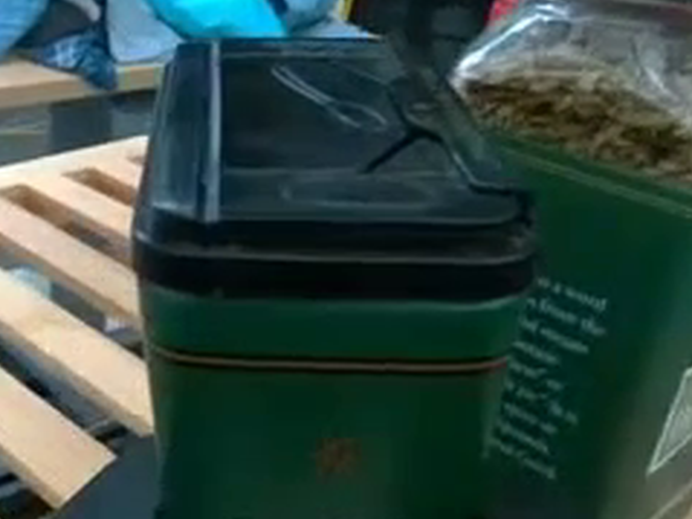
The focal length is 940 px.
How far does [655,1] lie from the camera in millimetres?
124

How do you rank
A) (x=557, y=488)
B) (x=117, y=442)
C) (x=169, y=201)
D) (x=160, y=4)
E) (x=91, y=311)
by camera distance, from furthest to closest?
(x=160, y=4) > (x=91, y=311) > (x=117, y=442) > (x=557, y=488) > (x=169, y=201)

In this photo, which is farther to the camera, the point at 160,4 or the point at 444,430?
the point at 160,4

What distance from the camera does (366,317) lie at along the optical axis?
0.072m

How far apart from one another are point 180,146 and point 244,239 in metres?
0.015

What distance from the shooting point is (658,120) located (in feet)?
0.416

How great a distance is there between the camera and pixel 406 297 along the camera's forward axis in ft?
0.237

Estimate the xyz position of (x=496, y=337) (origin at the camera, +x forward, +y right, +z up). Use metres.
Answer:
(0.075, 0.011, -0.006)

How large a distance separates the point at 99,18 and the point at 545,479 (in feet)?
3.977

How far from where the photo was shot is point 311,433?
7.6 centimetres

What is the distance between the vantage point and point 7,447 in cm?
17.1

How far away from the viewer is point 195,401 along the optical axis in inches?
2.89

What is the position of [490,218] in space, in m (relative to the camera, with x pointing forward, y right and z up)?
(0.073, 0.010, 0.003)

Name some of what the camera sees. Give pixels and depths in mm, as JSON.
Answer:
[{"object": "dark pepper jar", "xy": [322, 471], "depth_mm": 77}]

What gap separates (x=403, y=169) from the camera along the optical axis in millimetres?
78

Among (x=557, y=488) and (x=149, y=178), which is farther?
(x=557, y=488)

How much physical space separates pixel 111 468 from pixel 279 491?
20mm

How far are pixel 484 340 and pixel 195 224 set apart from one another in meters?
0.024
